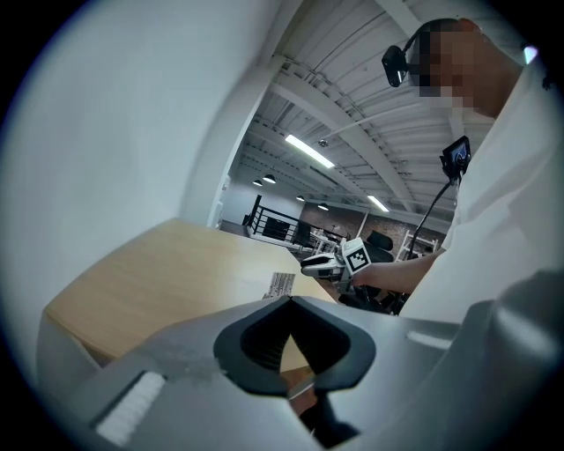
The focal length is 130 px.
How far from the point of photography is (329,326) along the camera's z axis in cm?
6.2

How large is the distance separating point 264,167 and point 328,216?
116.87 inches

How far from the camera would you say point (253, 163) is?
450.0 centimetres

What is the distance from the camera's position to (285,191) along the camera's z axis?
488.1cm

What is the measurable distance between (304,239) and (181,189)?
111.84 inches

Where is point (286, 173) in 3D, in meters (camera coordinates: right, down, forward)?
(0.091, -2.019, 4.688)

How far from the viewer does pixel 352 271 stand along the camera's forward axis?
13.53 inches

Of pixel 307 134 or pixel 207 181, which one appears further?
pixel 307 134

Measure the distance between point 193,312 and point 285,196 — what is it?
15.887ft

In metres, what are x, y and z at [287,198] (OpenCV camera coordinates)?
(0.126, -1.102, 4.940)

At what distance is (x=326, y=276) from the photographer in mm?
385

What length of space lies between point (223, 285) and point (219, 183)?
1099 mm

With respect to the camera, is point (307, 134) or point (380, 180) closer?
point (307, 134)

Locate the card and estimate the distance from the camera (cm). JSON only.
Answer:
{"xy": [280, 284], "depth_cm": 42.3}

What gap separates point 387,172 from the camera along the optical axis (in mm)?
2443

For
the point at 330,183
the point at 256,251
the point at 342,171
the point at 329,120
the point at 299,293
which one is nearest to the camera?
the point at 299,293

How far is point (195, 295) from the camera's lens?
1.139 ft

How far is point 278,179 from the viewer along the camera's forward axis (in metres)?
4.75
